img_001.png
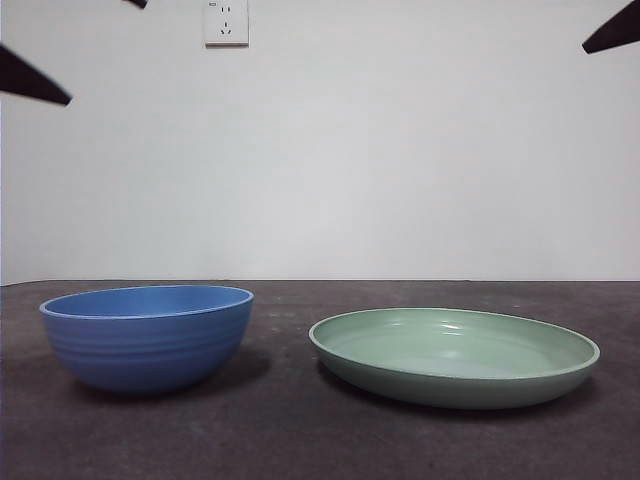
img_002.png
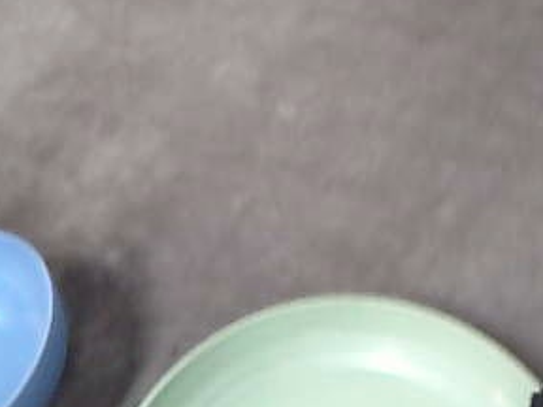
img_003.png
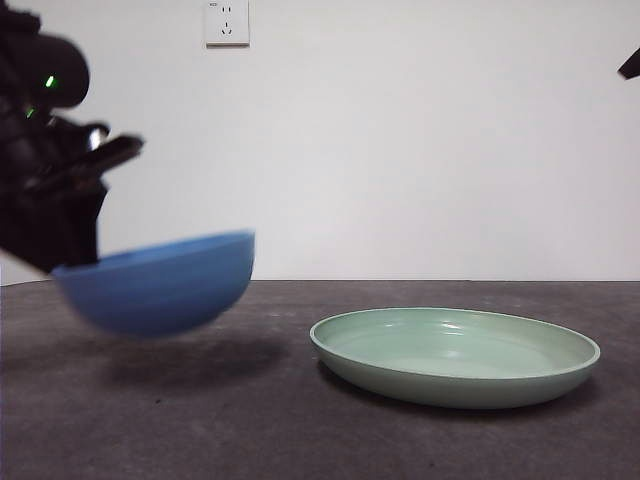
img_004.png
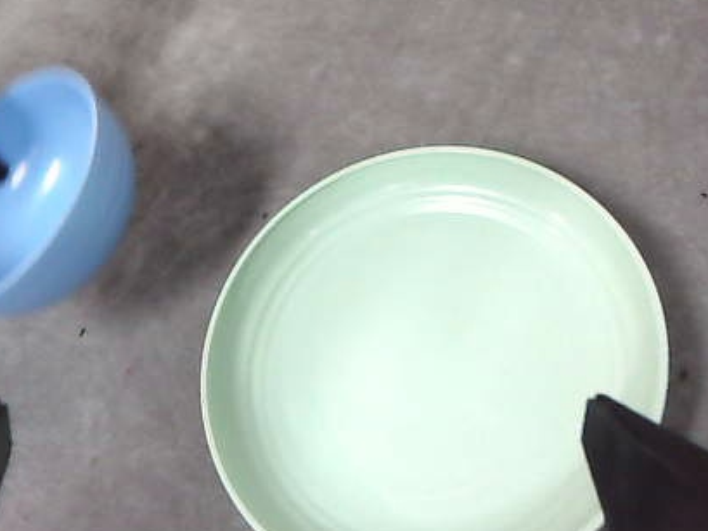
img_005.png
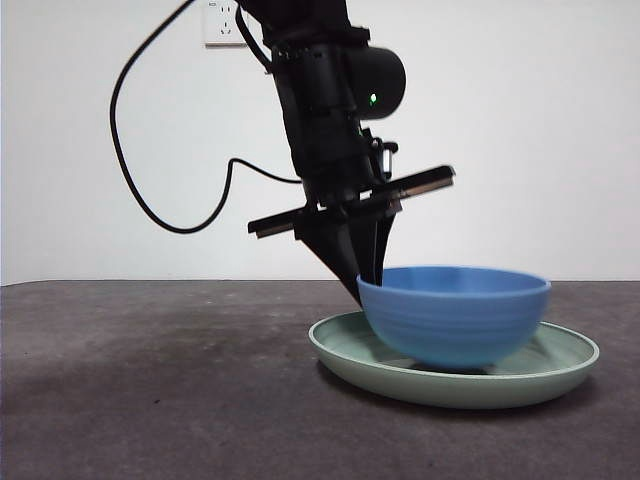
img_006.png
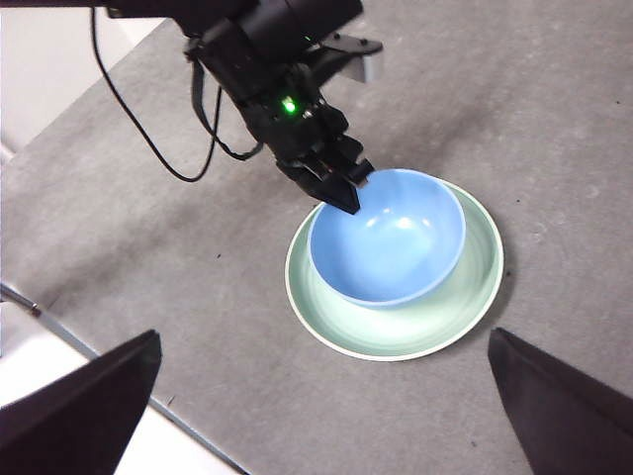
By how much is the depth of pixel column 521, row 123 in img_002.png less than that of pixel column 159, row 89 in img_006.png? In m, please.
0.278 m
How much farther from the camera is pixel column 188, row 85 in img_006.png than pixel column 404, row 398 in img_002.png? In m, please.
0.339 m
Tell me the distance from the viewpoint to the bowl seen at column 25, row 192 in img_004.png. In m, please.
about 0.433 m
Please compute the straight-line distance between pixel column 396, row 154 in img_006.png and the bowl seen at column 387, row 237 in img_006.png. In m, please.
about 0.120 m
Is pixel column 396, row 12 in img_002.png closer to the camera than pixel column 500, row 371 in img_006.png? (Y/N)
N
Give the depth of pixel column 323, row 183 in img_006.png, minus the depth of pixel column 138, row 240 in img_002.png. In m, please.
-0.100 m
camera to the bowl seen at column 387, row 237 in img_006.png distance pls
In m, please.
about 0.441 m
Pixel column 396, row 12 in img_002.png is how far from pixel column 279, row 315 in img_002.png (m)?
about 0.229 m
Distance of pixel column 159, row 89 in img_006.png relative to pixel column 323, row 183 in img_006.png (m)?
about 0.482 m
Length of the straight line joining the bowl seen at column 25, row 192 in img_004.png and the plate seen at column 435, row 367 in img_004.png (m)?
about 0.253 m
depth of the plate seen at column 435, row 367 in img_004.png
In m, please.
about 0.352 m
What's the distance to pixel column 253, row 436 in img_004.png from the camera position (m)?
about 0.355 m
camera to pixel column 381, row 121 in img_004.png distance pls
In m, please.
about 0.420 m
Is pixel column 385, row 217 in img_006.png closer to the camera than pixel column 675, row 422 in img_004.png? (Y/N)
N
